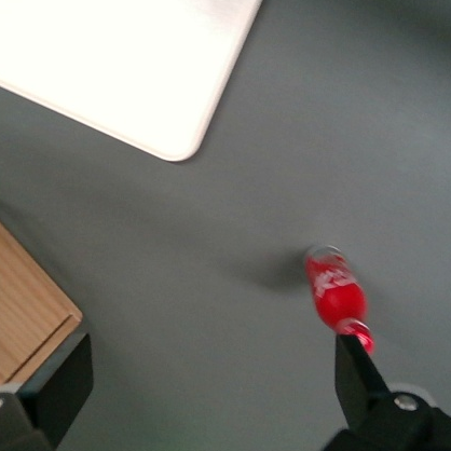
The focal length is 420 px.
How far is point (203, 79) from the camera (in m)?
0.493
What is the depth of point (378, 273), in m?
0.537
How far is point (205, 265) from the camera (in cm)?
54.7
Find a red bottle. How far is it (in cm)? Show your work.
Location: (336, 290)
Edges: (316, 307), (364, 294)
Size in pixels = sqrt((364 - 316)^2 + (307 - 294)^2) = 50 px
True size: about 5.0 cm
Distance = focal length * true size / size in pixels = 420 * 5.0 / 50 = 42.0 cm
